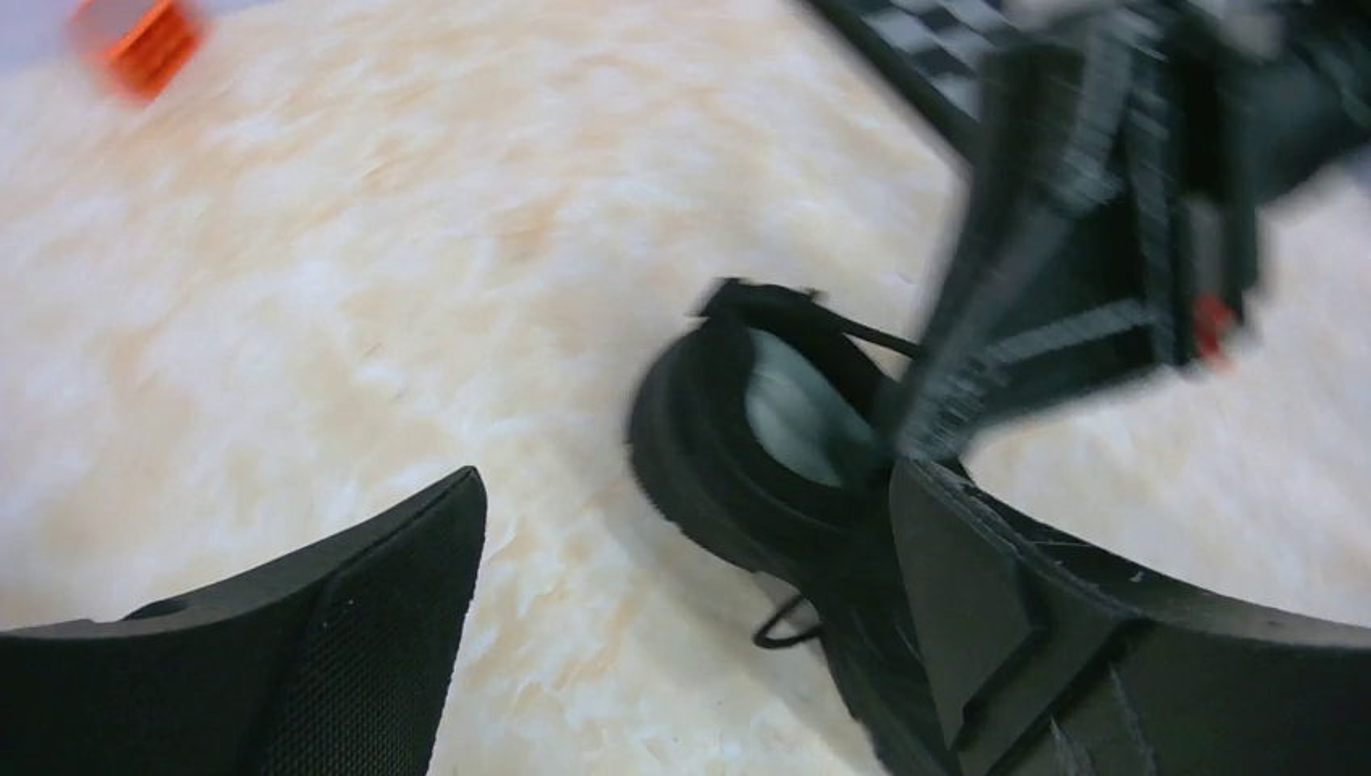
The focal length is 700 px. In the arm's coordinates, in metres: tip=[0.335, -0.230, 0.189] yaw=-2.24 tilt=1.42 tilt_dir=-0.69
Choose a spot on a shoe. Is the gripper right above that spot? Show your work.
Shoe: at (759, 461)
Where the gripper would land: (639, 646)
Error right in the picture: about 0.034 m
Error up in the picture: about 0.046 m
Picture right, in the arm's axes = (cos(yaw), sin(yaw)) = (cos(-2.24), sin(-2.24)) = (-0.620, -0.784)
Picture up, in the arm's axes = (-sin(yaw), cos(yaw)) = (0.784, -0.620)
Move = error right * picture right + error up * picture up = 0.034 * (-0.620, -0.784) + 0.046 * (0.784, -0.620) = (0.015, -0.055) m
Target = tip + move = (0.335, -0.230) + (0.015, -0.055) = (0.350, -0.285) m
Distance to move = sqrt(0.015^2 + (-0.055)^2) = 0.057 m
Lined up (within 0.02 m)? 0.057 >= 0.02, so no
